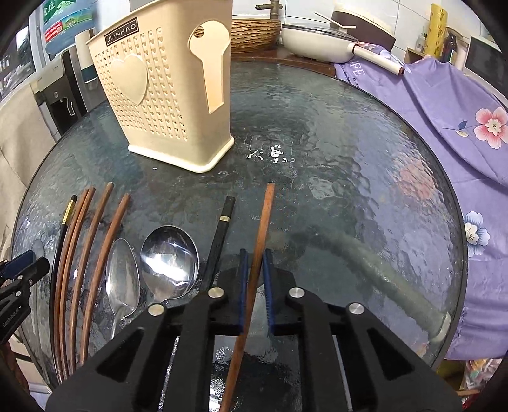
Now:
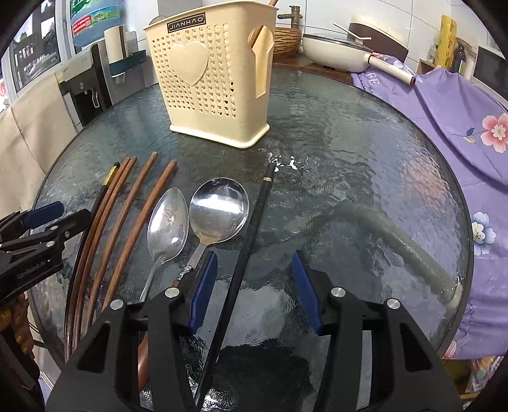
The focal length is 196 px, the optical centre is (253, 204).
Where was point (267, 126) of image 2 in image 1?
[231, 139]
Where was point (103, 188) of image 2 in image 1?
[63, 228]
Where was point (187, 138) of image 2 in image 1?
[145, 160]
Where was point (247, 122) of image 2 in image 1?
[202, 142]
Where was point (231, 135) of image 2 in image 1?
[188, 157]
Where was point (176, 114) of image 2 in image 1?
[131, 133]
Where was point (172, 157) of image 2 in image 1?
[128, 188]
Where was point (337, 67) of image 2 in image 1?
[319, 58]
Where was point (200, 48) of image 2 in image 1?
[137, 62]
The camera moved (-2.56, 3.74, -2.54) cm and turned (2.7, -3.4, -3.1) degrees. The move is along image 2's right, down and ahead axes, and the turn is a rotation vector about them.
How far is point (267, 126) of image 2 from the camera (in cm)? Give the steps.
In image 1: (231, 139)
Lens distortion: too large to triangulate
Depth: about 23.3 cm
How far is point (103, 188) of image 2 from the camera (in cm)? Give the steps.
In image 1: (63, 228)
Lens distortion: too large to triangulate
Depth: about 16.9 cm
